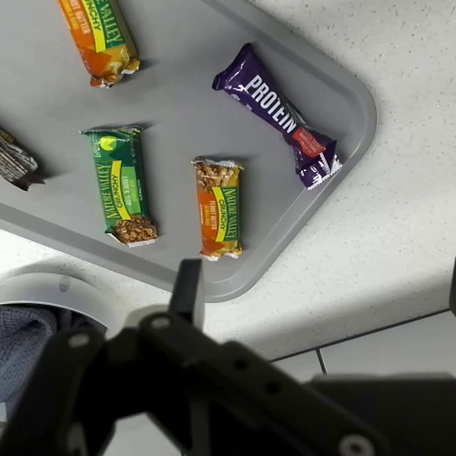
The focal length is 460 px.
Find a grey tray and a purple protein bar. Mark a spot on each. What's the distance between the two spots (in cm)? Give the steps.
Grey tray: pixel (173, 108), depth ≈ 42.7 cm
Purple protein bar: pixel (277, 117), depth ≈ 41.0 cm
Difference in the image plane ≈ 9.5 cm
Depth difference = 42.7 - 41.0 = 1.7 cm
Distance = √(difference in the image plane² + depth difference²) = √(9.5² + 1.7²) = 9.7 cm
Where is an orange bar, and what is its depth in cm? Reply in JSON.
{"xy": [219, 208], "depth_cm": 46.5}
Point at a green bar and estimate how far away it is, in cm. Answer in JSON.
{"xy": [122, 187], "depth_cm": 44.2}
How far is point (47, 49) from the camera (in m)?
0.386
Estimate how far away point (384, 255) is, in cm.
56.7
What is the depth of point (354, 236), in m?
0.544
